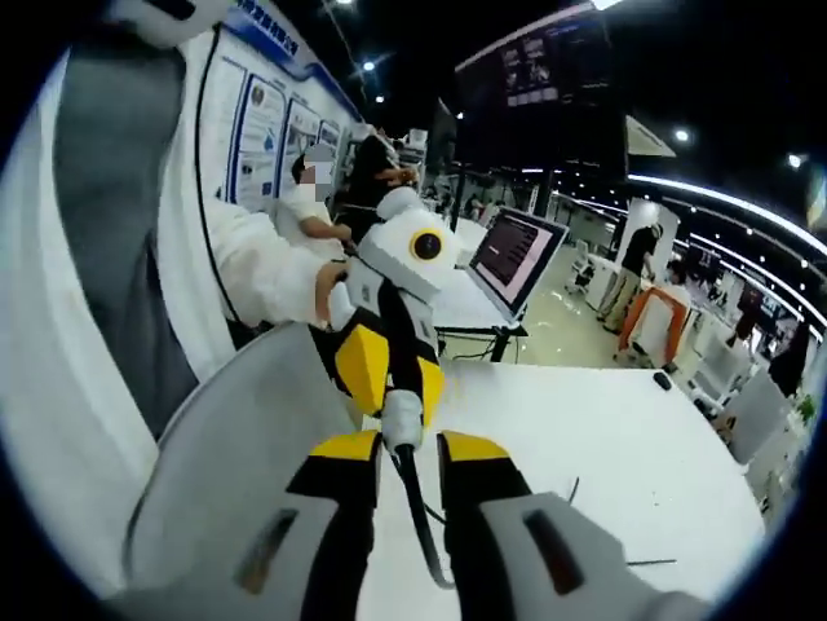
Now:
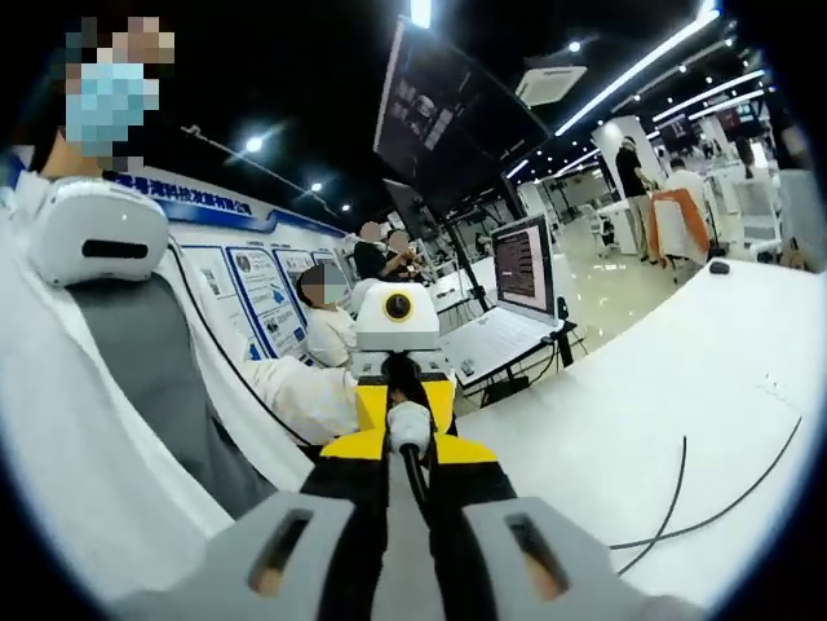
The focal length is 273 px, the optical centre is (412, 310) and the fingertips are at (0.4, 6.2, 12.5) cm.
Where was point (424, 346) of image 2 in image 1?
[420, 294]
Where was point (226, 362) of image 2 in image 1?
[196, 192]
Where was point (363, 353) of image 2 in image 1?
[362, 267]
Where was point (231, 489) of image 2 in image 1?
[138, 352]
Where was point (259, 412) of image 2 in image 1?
[202, 263]
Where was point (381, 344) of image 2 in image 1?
[384, 268]
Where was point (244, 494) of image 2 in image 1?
[150, 361]
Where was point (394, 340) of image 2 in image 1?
[398, 272]
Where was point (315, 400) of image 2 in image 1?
[275, 277]
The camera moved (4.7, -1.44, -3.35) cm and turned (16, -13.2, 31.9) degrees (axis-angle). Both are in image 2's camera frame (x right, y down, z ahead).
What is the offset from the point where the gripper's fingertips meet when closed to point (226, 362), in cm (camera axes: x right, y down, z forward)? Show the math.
In image 1: (196, 192)
Lens distortion: too large to triangulate
Estimated depth ≈ 26.1 cm
Right of the camera ≈ -21.8 cm
Down from the camera ≈ 6.1 cm
Offset = (right, down, depth) - fingertips = (-21.8, 6.1, 26.1) - (0.4, 6.2, 12.5) = (-22.2, -0.1, 13.6) cm
Is that point where the fingertips would close? no
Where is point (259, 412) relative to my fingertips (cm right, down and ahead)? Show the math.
In image 1: (202, 263)
Lens distortion: too large to triangulate
Estimated depth ≈ 26.7 cm
Right of the camera ≈ -18.0 cm
Down from the camera ≈ 11.9 cm
Offset = (right, down, depth) - fingertips = (-18.0, 11.9, 26.7) - (0.4, 6.2, 12.5) = (-18.4, 5.7, 14.2) cm
Is that point where the fingertips would close? no
